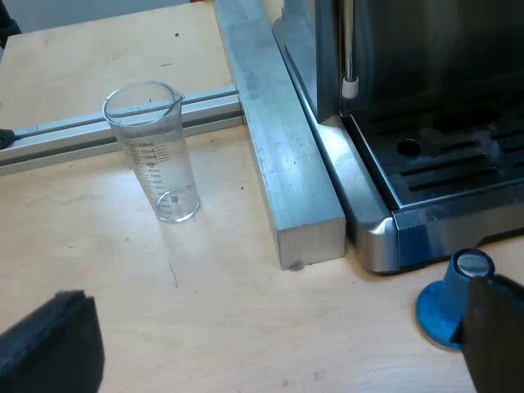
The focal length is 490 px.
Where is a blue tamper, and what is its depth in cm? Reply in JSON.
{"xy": [454, 299], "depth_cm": 31.1}
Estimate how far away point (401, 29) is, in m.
0.377
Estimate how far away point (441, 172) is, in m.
0.366
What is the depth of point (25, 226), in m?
0.452
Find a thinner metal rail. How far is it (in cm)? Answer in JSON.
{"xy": [98, 131], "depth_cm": 48.8}
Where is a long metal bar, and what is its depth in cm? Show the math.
Position in the image: (282, 139)
Edge pixels: (250, 136), (307, 121)
Size in pixels = sqrt((307 - 250)^2 + (136 - 121)^2) = 59 px
Real size ≈ 5.1 cm
Distance from the camera = focal length * real size / size in pixels = 490 * 5.1 / 59 = 42.4 cm
